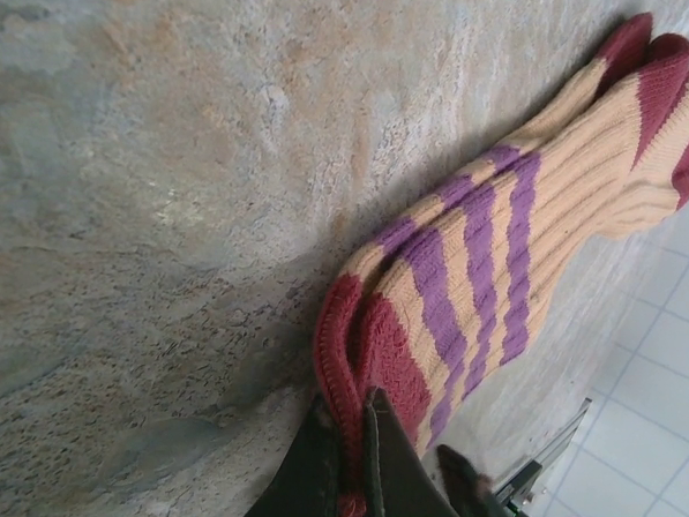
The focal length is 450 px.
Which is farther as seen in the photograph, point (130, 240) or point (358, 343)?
point (358, 343)

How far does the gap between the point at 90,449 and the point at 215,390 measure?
2.3 cm

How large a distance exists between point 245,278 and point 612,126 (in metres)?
0.136

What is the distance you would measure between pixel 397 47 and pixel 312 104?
0.074 ft

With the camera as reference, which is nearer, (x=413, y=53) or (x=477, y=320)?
(x=413, y=53)

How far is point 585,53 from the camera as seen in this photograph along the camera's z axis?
5.71 inches

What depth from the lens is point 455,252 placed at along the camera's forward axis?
0.375 ft

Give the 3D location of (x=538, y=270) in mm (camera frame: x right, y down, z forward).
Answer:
(71, 4, 165)

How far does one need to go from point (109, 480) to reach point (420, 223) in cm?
8.0

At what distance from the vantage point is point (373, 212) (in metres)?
0.101

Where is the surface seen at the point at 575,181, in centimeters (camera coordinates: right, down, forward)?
(7.7, -2.6, 15.1)

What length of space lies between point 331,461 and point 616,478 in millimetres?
687

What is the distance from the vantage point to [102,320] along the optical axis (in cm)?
6.6

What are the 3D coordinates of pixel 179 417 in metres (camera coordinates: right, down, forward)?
(-0.031, 0.030, 0.085)

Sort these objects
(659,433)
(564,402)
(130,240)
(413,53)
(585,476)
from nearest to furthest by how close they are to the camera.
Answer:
(130,240) → (413,53) → (564,402) → (659,433) → (585,476)

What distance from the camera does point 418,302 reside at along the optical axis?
0.110 metres

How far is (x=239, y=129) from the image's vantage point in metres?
0.069

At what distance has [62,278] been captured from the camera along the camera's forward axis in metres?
0.060

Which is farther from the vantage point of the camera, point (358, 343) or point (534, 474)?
point (534, 474)

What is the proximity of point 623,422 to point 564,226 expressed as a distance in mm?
556

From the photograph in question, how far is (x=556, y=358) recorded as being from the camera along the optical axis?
319 millimetres

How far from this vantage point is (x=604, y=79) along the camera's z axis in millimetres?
147

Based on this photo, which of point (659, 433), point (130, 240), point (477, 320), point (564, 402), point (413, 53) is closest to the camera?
point (130, 240)
